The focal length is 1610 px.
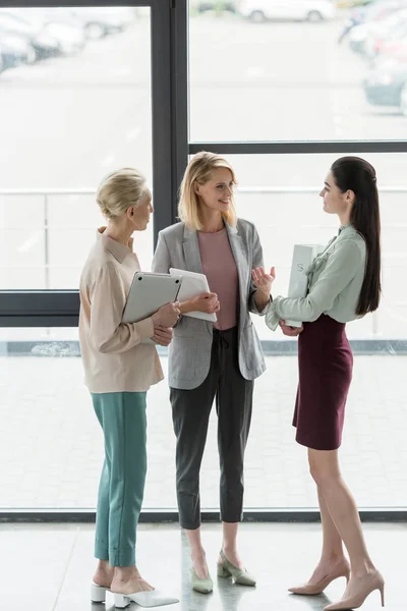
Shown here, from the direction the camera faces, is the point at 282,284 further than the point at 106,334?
Yes

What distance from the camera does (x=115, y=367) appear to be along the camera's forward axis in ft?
18.0

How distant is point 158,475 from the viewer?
286 inches

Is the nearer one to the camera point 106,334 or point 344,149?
point 106,334

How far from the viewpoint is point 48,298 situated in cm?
690

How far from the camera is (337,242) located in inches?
218

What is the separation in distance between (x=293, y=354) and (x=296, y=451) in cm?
44

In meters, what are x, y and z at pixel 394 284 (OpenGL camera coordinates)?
(0.83, 0.09, -7.06)

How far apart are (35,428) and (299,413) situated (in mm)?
1874

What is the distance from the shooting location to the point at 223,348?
5952 mm

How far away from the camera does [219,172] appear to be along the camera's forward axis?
19.1 feet

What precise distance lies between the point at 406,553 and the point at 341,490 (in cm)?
95

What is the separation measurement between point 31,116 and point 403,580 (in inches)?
96.8

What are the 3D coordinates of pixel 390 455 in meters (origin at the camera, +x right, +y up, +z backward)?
(0.84, -0.67, -7.24)

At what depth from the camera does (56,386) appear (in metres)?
7.22

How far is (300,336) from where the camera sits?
5.77 meters

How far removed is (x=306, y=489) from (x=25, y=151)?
1.95 m

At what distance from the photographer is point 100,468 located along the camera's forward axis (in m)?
7.25

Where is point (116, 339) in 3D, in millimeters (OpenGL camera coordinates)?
(-290, -114, -5379)

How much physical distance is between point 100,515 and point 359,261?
1.33 metres

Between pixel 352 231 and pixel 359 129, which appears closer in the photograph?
pixel 352 231
